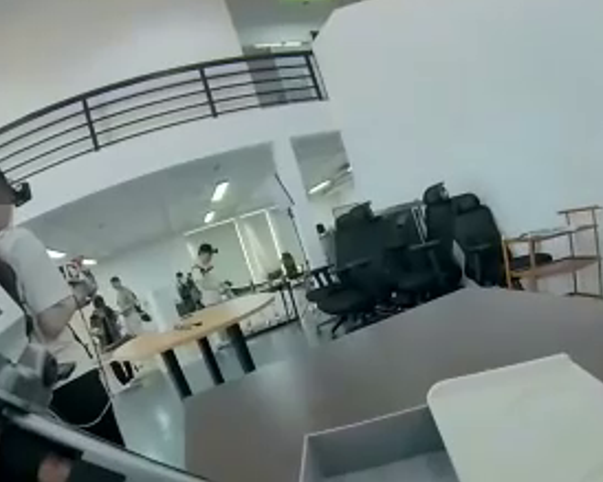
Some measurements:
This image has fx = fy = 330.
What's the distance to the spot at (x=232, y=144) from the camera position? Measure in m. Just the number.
4.39
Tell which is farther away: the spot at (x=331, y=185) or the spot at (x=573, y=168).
spot at (x=331, y=185)
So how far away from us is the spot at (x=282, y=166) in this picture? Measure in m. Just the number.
4.46
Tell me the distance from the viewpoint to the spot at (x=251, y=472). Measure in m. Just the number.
0.34
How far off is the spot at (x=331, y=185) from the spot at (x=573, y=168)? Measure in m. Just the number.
3.23
